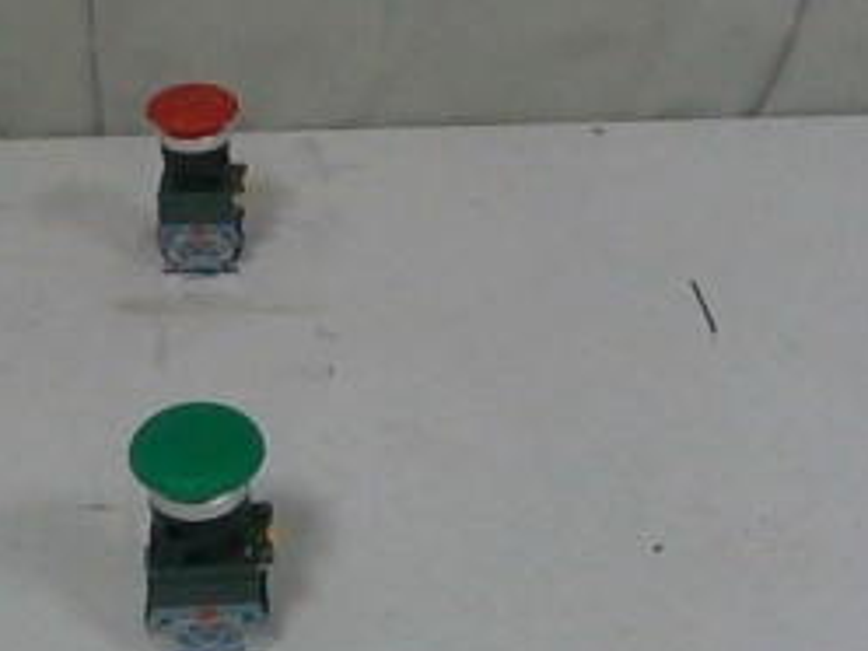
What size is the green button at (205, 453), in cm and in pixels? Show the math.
True span ≈ 3.8 cm
Edges: (131, 453), (264, 453)
Span in the image = 264 - 131 = 133 px
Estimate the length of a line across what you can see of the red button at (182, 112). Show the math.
True span ≈ 3.6 cm
Edges: (148, 112), (236, 112)
Span in the image = 236 - 148 = 88 px
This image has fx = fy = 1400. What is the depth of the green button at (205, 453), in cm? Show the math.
Distance from the camera = focal length * true span / span in the image = 1400 * 3.8 / 133 = 40.0 cm
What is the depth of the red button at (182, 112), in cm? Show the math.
Distance from the camera = focal length * true span / span in the image = 1400 * 3.6 / 88 = 57.3 cm
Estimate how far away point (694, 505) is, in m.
0.482
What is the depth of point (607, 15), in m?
0.676
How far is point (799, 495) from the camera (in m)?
0.484
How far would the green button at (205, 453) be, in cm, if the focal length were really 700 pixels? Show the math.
Distance from the camera = focal length * true span / span in the image = 700 * 3.8 / 133 = 20.0 cm
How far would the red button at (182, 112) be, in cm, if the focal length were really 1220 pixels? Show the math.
Distance from the camera = focal length * true span / span in the image = 1220 * 3.6 / 88 = 49.9 cm
